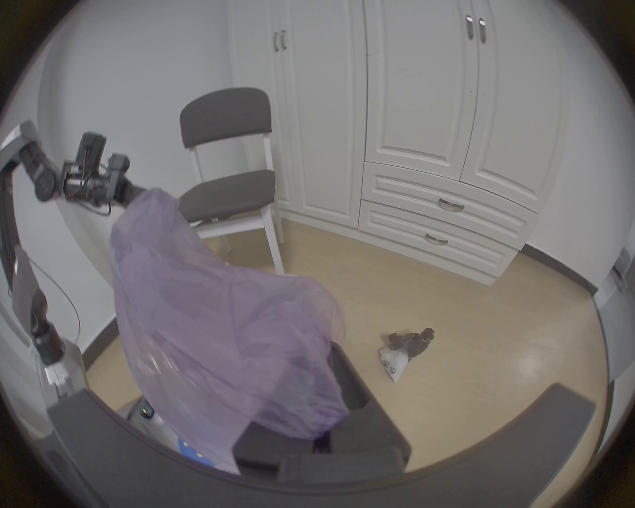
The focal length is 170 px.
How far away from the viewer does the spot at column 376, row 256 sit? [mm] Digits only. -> 880
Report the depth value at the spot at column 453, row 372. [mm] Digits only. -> 422
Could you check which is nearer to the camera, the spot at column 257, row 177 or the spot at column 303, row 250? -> spot at column 257, row 177
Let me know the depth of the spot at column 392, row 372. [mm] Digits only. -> 440
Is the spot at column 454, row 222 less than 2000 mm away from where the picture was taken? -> Yep.
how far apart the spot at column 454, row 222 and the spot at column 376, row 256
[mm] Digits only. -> 412
